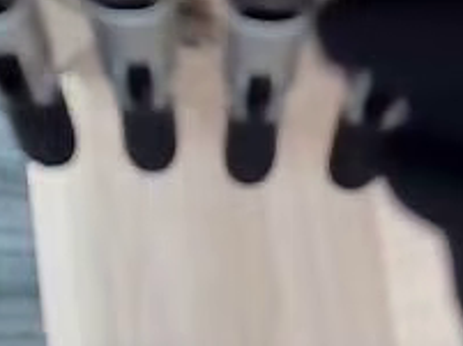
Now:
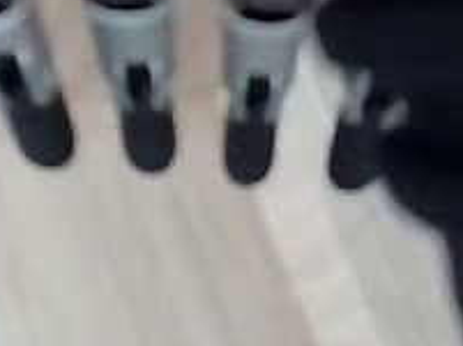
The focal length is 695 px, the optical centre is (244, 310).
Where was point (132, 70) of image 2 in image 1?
on the gripper
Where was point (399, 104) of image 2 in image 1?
on the gripper
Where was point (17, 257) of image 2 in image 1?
[142, 256]
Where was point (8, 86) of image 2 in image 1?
on the gripper
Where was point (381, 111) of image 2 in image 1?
on the gripper
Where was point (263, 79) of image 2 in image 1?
on the gripper
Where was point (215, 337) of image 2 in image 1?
out of view
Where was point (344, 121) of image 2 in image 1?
on the gripper
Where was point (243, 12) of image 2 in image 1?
on the gripper
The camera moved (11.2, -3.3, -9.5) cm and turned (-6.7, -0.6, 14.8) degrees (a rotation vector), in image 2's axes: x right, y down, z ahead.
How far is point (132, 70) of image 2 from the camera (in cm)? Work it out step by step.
In image 1: it moves with the camera, so can't triangulate
Estimated depth: about 13.8 cm
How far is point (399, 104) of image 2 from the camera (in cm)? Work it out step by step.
In image 1: it moves with the camera, so can't triangulate
Estimated depth: about 5.5 cm
